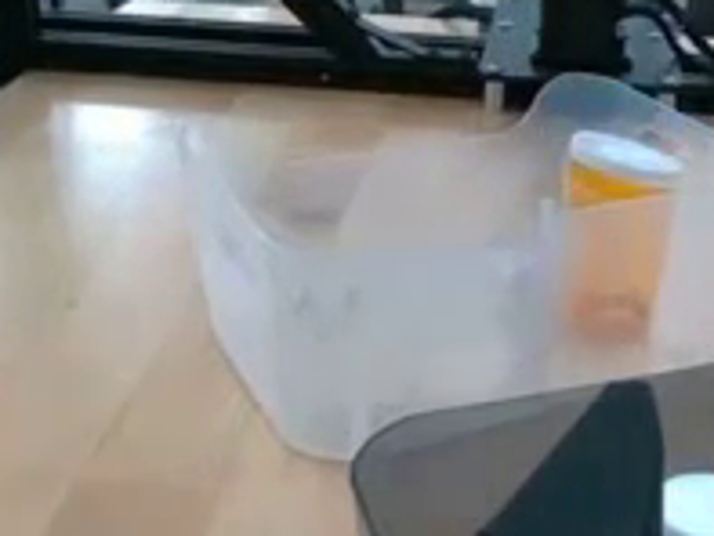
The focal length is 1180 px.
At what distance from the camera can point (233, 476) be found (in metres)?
0.40

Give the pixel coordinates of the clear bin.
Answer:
(364, 280)

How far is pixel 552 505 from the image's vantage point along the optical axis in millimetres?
78

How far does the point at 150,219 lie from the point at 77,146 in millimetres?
107

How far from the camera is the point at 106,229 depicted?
1.884 ft

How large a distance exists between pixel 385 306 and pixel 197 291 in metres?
0.15

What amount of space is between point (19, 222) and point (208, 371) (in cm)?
16.9

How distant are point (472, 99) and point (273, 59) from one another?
12.9 centimetres

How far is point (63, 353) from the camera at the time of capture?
18.76 inches

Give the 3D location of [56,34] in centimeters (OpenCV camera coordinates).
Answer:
(-18.5, -14.9, 79.6)

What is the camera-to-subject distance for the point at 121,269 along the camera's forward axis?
539mm

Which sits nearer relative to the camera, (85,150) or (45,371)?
(45,371)

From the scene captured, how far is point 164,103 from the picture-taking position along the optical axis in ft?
2.43

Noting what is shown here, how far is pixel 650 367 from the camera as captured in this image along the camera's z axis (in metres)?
0.45

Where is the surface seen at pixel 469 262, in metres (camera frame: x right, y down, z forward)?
(0.039, -0.002, 0.393)

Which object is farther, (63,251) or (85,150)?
(85,150)

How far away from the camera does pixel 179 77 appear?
2.571 feet
